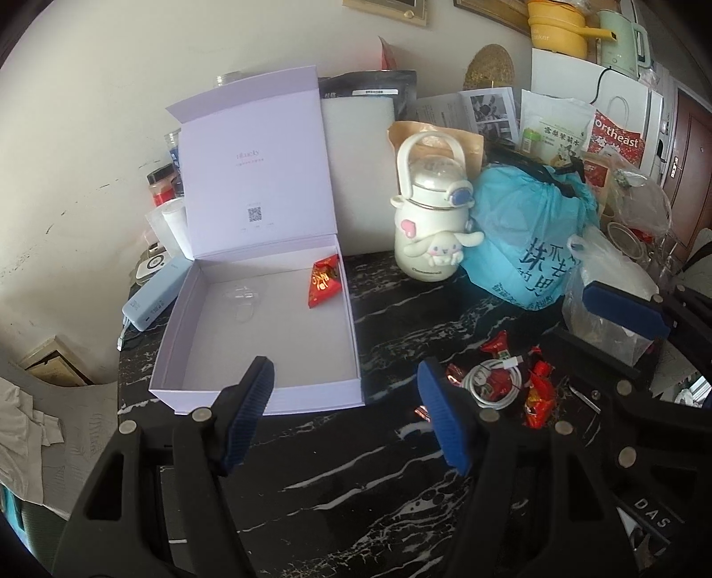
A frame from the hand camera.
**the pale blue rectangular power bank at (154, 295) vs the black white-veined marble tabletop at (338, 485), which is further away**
The pale blue rectangular power bank.

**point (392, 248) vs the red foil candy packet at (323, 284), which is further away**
Point (392, 248).

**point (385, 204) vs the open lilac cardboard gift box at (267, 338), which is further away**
Point (385, 204).

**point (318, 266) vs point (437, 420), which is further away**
Point (318, 266).

